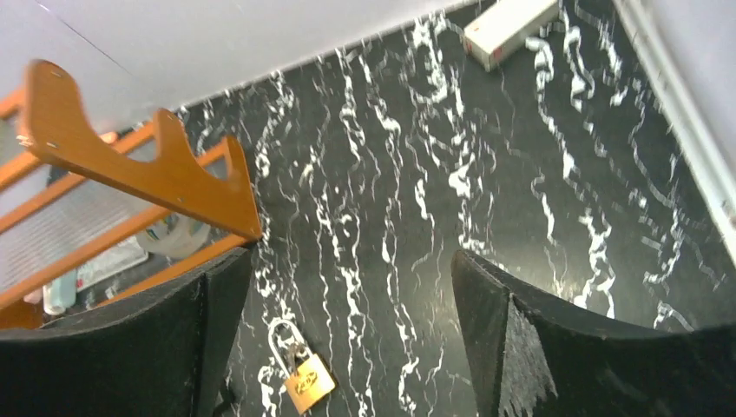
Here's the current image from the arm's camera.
The orange wooden shelf at pixel (130, 165) is at a depth of 14.8in.
The segment joining the point at (229, 16) and the brass padlock at pixel (302, 373) has a length of 20.5in.
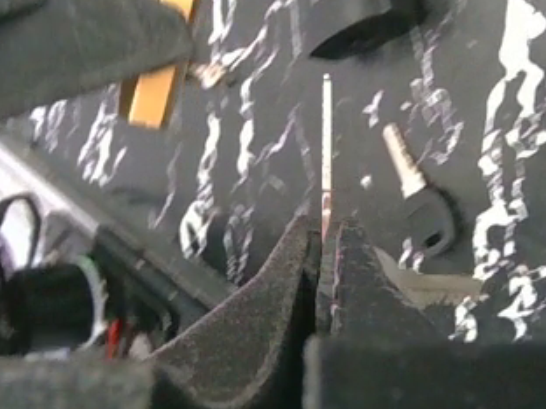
The point at (539, 240) is at a depth of 11.2in.
The segment joining the point at (539, 240) and the thin key at pixel (324, 152) has a length of 5.1in.
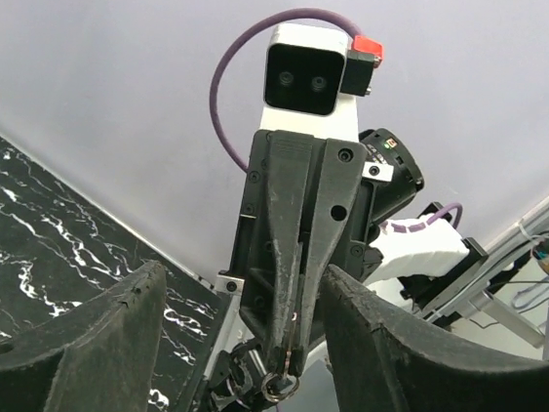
The point at (94, 109) is at a depth of 29.9in.
The segment joining the point at (108, 63) and the point at (330, 242) has a length of 26.4in.
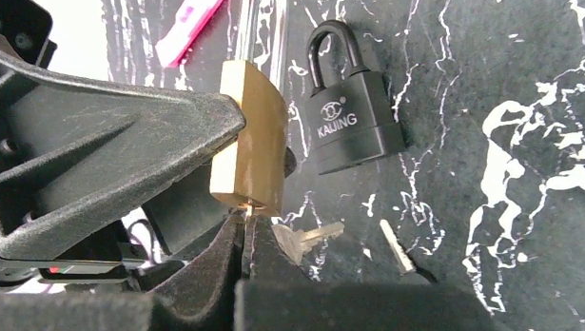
The brass padlock at pixel (255, 144) is at a depth of 5.3in.
The segment joining the key at pixel (252, 208) and the brass padlock at pixel (255, 144) has a length of 0.9in.
